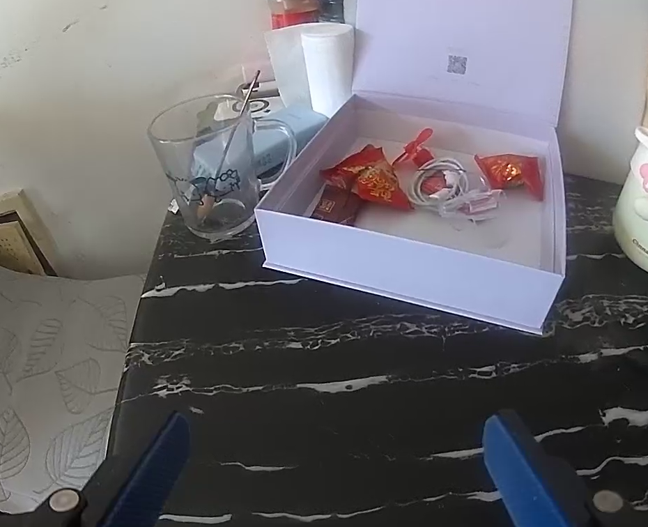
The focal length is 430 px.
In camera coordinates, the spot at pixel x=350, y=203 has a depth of 38 centimeters.
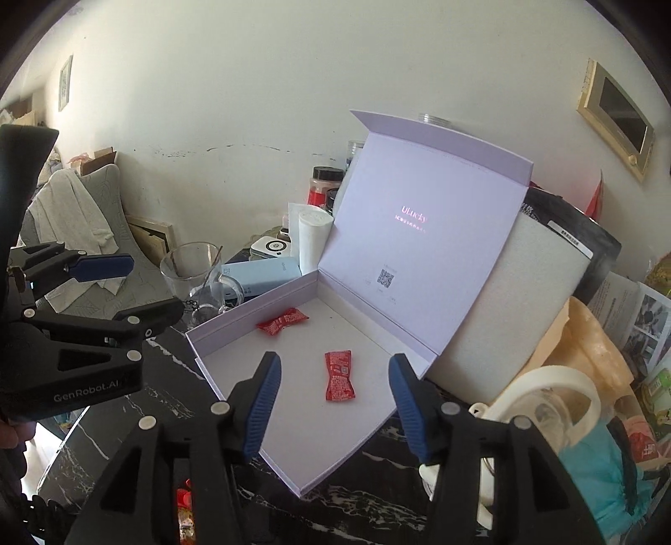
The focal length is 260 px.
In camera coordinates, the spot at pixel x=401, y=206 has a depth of 30 centimeters.
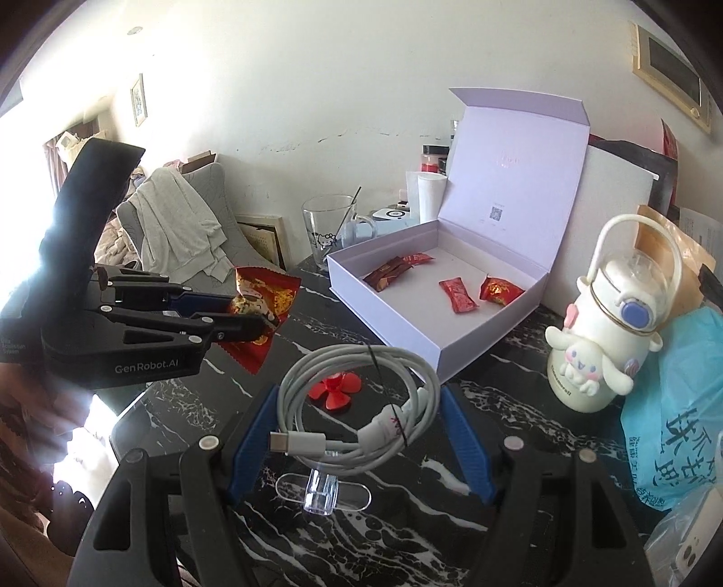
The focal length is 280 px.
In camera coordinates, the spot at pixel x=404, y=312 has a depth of 36 centimeters.
